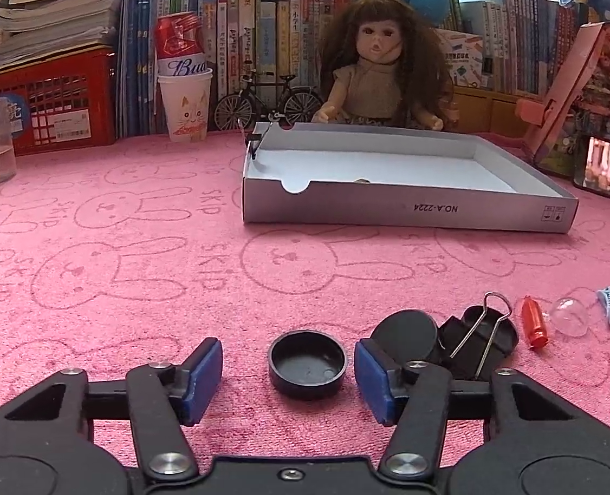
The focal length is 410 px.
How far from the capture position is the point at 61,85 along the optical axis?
48.5 centimetres

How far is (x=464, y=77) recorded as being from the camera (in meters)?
0.625

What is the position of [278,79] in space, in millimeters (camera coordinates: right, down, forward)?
(-41, -268, 607)

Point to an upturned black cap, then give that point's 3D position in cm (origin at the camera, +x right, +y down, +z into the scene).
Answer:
[306, 365], at (0.1, 5.1, 17.1)

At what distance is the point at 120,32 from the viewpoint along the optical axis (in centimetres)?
49.1

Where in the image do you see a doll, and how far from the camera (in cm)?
(380, 65), 52.1 cm

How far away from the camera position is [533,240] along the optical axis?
0.310 meters

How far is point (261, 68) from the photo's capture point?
601mm

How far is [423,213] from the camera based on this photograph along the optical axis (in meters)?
0.306

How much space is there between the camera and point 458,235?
30.9cm

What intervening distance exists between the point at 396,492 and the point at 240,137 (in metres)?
0.556

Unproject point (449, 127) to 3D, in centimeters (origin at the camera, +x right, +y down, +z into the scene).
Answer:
(23.0, -18.9, 59.2)

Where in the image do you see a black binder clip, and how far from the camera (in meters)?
(478,335), 0.170 meters

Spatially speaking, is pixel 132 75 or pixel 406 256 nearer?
pixel 406 256

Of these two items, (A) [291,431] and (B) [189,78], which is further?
(B) [189,78]

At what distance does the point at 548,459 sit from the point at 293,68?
64.6cm

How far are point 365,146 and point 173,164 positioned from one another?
0.786 feet

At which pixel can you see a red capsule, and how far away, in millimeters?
(535, 322), 198 millimeters

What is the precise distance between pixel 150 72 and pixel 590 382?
62.1 cm

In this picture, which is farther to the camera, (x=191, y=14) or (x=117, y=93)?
(x=117, y=93)

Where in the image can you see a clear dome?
(570,316)

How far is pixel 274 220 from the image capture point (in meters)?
0.303
